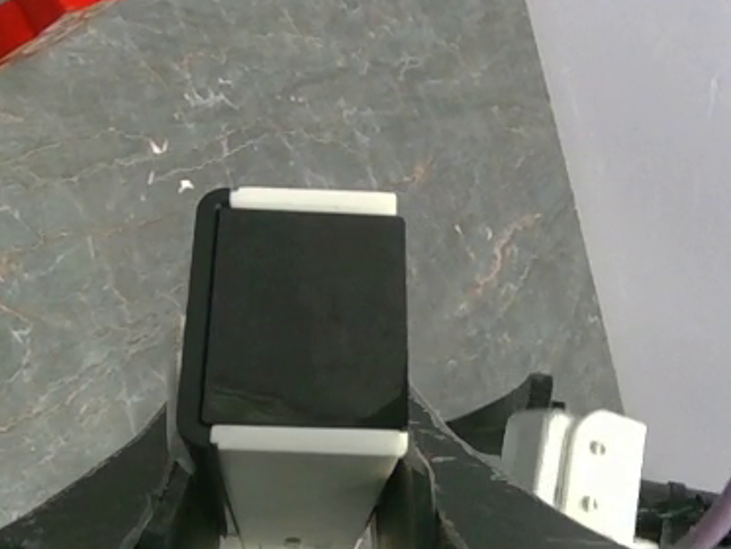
- Given 40 millimeters, is the remote at pixel (298,322) nearer the camera than that?
- no
- Depth estimate for the spot at pixel (144,185), please. I need it in mm.
- 419 millimeters
- What's the depth to the spot at pixel (563,236)? I need it in mm.
- 805 millimeters
